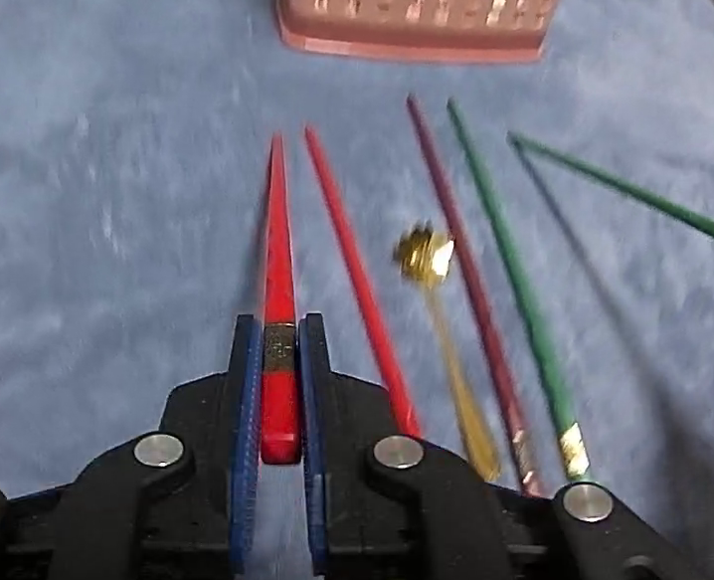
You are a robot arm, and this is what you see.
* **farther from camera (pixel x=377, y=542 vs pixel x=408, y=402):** pixel x=408, y=402
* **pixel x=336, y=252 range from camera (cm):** 28.2
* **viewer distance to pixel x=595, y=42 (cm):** 42.8
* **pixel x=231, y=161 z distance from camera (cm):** 29.8
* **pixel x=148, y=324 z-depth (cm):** 24.4
